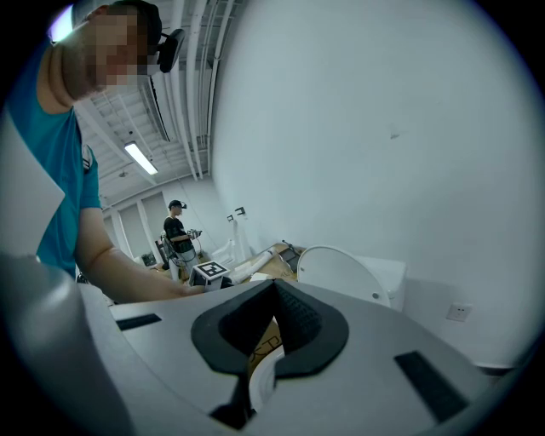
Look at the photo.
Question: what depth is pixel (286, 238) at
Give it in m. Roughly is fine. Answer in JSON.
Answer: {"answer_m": 1.0}

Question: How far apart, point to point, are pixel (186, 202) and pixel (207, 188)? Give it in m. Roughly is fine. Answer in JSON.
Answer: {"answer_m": 0.7}

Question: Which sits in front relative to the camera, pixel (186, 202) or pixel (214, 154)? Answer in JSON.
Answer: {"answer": "pixel (214, 154)"}

